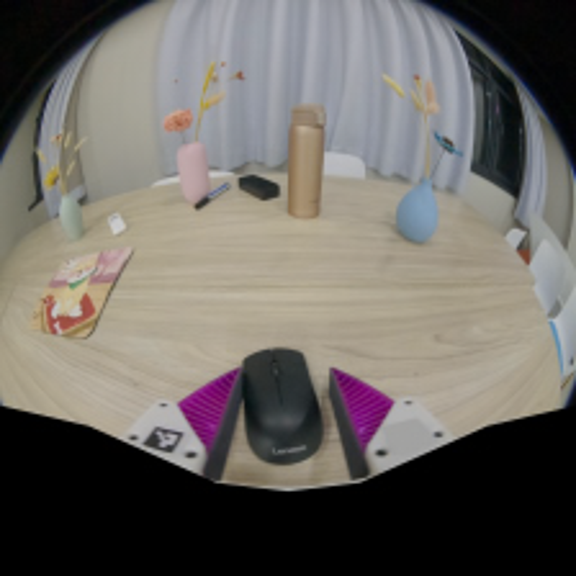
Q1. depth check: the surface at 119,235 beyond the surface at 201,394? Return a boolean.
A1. True

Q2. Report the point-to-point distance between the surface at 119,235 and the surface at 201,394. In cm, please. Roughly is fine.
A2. It comes to 46 cm.

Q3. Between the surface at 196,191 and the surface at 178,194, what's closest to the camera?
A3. Going with the surface at 196,191.

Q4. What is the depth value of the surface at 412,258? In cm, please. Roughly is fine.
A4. Somewhere near 34 cm.

